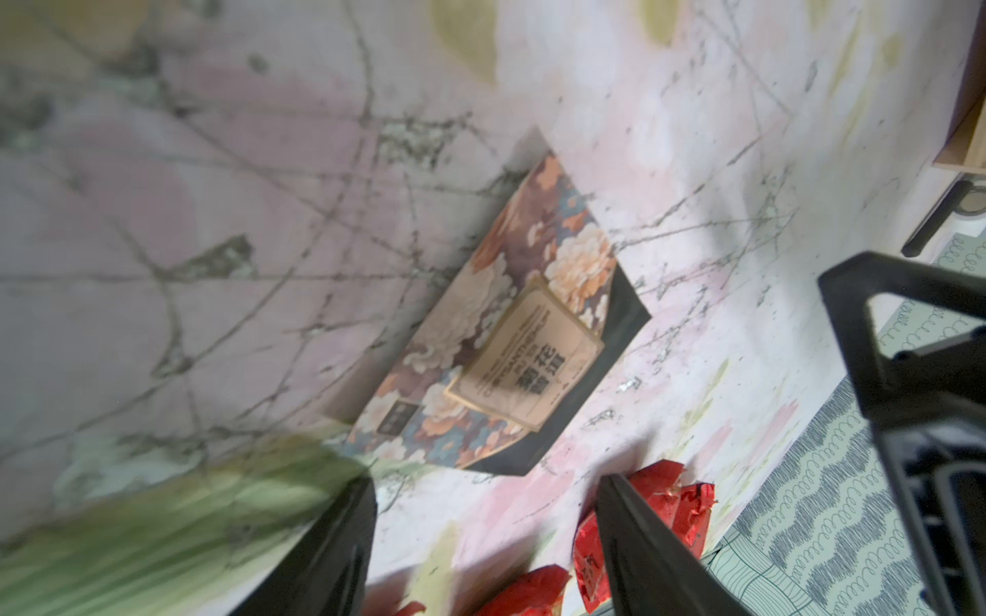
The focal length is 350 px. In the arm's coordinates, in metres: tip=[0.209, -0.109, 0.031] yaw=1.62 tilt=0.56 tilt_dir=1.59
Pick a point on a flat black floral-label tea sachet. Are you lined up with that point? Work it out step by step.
Flat black floral-label tea sachet: pixel (512, 342)
Spot straight below the gripper: (458, 451)
Error right in the image ≈ 0.018 m
Error up in the image ≈ 0.033 m
Image right, in the arm's axes = (cos(yaw), sin(yaw)) = (cos(1.62), sin(1.62)) = (-0.049, 0.999)
Image up, in the arm's axes = (-sin(yaw), cos(yaw)) = (-0.999, -0.049)
Move = error right × image right + error up × image up = 0.018 × (-0.049, 0.999) + 0.033 × (-0.999, -0.049) = (-0.034, 0.016) m
Goal = tip + move = (0.209, -0.109) + (-0.034, 0.016) = (0.175, -0.093) m
Length of the move = √((-0.034)² + 0.016²) = 0.038 m
Lined up (within 0.02 m)? 0.038 ≥ 0.02, so no
